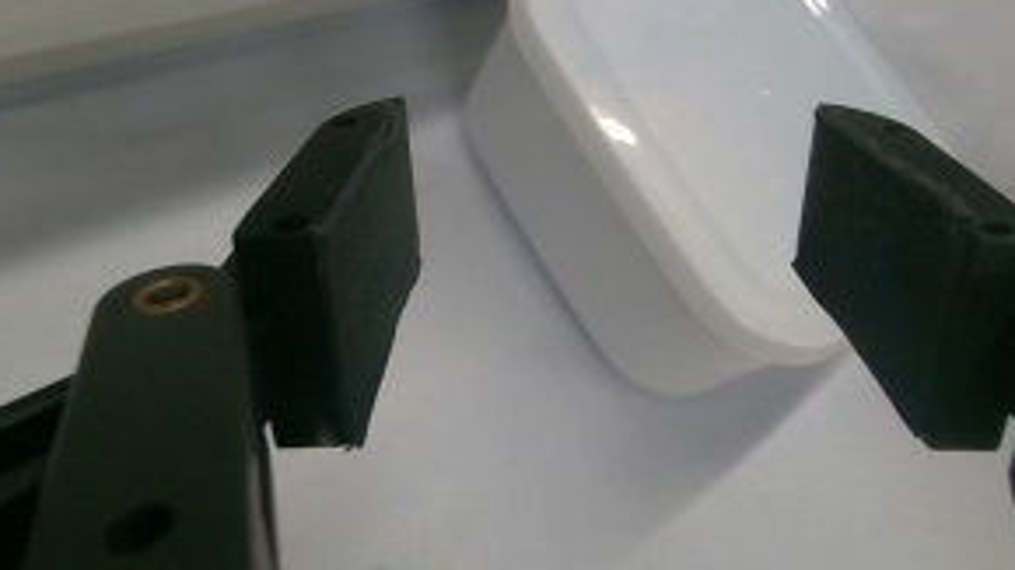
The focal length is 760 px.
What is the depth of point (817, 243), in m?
0.105
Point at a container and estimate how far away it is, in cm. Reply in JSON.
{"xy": [684, 127], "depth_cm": 18.5}
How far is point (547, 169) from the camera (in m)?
0.198
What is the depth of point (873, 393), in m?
0.255
